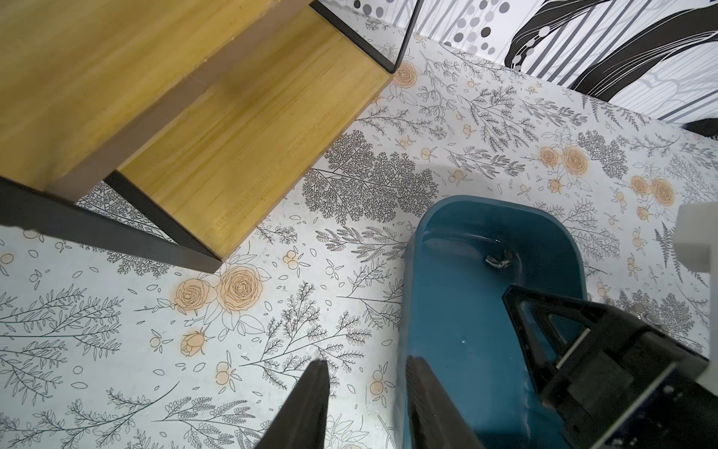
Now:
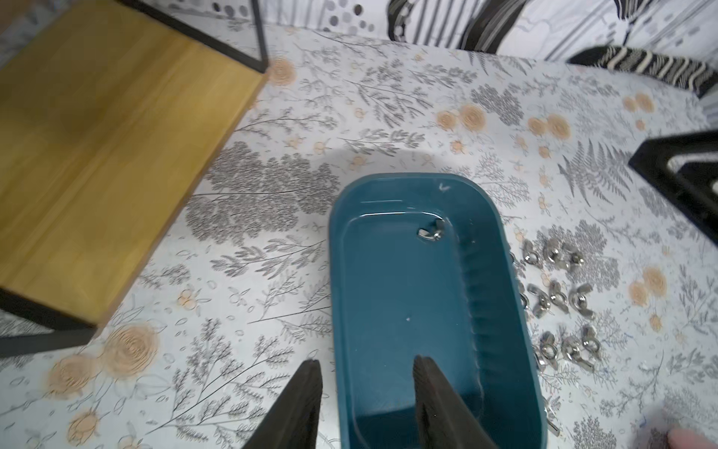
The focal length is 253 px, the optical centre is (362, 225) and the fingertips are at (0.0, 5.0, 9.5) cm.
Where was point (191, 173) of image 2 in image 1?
[316, 149]
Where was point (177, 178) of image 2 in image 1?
[304, 151]
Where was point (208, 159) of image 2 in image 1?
[331, 141]
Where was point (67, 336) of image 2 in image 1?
[197, 261]
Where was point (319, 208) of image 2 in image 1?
[416, 209]
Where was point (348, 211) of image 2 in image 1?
[435, 222]
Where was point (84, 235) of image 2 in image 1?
[224, 180]
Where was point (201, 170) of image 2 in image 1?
[324, 148]
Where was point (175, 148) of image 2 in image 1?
[307, 123]
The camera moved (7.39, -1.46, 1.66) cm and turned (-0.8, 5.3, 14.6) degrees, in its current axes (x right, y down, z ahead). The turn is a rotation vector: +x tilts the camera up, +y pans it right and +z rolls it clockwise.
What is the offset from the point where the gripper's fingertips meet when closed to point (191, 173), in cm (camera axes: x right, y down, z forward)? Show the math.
Same point in image 1: (316, 149)
Lens distortion: small
Corrected for the turn = (316, 149) rotated by (0.8, -5.3, -14.6) degrees = (273, 161)
Shift in x = 273 - 191 = 82 px
Pixels from centre = 273 - 362 = -89 px
Depth = (focal length * move right - pixels from centre * move ahead) / shift = (253 * 7.39 - (-89) * 1.66) / 82 = (1869.67 - (-147.74)) / 82 = 2017.41 / 82 = 24.6 cm
Right of the camera: about -16.7 cm
Down from the camera: about -4.8 cm
From the fingertips = (right, down, depth) - fingertips = (-16.7, -4.8, 24.6) - (0.0, 5.0, 9.5) = (-16.7, -9.8, 15.1) cm
Between the fingers? no
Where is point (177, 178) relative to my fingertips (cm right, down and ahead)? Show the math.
Same point in image 1: (304, 151)
Lens distortion: small
Corrected for the turn = (304, 151) rotated by (0.8, -5.3, -14.6) degrees = (261, 166)
Shift in x = 261 - 177 = 84 px
Pixels from centre = 261 - 362 = -101 px
Depth = (focal length * move right - pixels from centre * move ahead) / shift = (253 * 7.39 - (-101) * 1.66) / 84 = (1869.67 - (-167.66)) / 84 = 2037.33 / 84 = 24.3 cm
Right of the camera: about -17.9 cm
Down from the camera: about -4.3 cm
From the fingertips = (right, down, depth) - fingertips = (-17.9, -4.3, 24.3) - (0.0, 5.0, 9.5) = (-17.9, -9.3, 14.8) cm
Between the fingers? no
